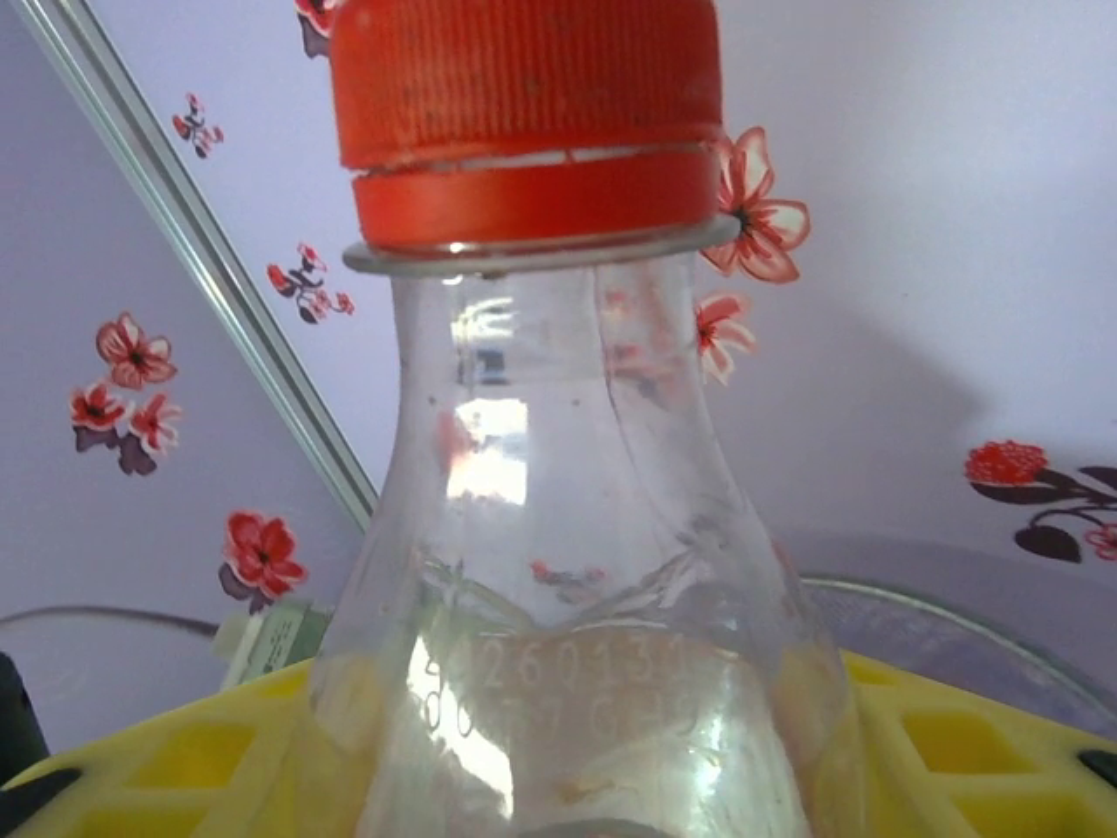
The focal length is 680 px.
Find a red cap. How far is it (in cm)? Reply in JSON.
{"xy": [444, 82], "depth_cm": 5.9}
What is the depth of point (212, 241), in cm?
61.4
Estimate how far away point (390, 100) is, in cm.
6.1
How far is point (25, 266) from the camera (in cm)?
54.1
